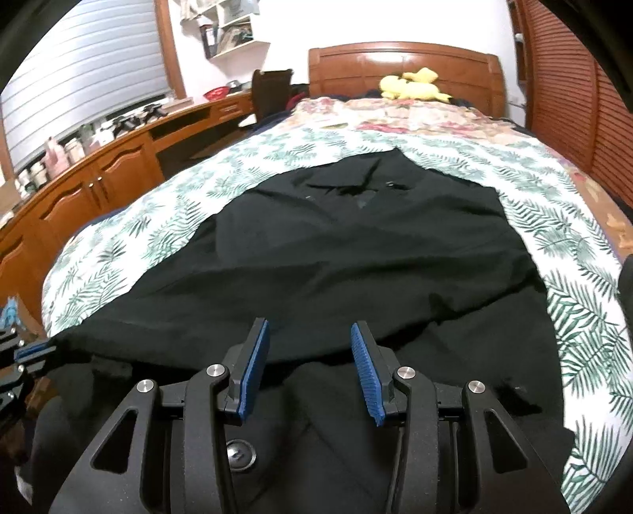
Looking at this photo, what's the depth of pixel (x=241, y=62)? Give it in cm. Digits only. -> 159.4
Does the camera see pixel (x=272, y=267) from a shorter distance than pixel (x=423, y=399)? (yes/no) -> No
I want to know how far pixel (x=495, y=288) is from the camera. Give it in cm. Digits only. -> 17.4
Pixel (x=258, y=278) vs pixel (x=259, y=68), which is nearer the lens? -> pixel (x=258, y=278)
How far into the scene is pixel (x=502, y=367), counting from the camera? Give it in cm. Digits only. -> 12.2
